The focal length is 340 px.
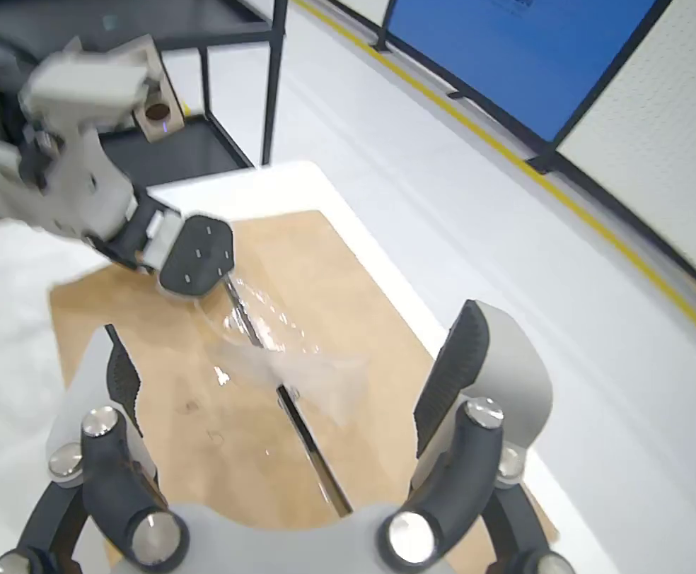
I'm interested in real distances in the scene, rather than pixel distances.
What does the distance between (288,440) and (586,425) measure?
1309 millimetres

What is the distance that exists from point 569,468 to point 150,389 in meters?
1.26

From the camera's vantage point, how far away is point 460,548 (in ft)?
0.61

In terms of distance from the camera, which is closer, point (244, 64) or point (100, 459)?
point (100, 459)

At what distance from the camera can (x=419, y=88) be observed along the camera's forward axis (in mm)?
2242

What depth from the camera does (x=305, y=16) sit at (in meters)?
2.56

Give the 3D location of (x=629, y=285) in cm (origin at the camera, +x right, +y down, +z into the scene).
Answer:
(123.7, 0.2, 163.5)

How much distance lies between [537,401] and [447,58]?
258.7 centimetres

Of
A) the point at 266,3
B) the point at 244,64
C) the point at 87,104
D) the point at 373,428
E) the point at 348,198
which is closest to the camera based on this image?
the point at 87,104

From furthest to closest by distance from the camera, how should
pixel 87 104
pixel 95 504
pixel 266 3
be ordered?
pixel 266 3 → pixel 87 104 → pixel 95 504

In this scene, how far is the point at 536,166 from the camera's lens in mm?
2023

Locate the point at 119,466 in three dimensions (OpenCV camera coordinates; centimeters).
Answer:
(-4.6, 3.7, 6.3)

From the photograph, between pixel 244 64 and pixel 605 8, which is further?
pixel 244 64

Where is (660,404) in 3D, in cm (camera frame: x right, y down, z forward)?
(110.9, 42.2, 130.1)

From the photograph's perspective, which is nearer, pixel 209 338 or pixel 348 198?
pixel 209 338

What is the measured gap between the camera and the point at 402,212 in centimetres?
150.4

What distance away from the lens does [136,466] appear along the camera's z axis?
0.217ft

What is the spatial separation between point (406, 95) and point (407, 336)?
2251mm

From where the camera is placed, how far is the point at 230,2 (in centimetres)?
66.2

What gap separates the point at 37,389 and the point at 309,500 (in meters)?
0.33

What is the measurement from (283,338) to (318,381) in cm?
3.6

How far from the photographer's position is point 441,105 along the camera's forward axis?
7.136 feet

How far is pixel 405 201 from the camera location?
1552 millimetres
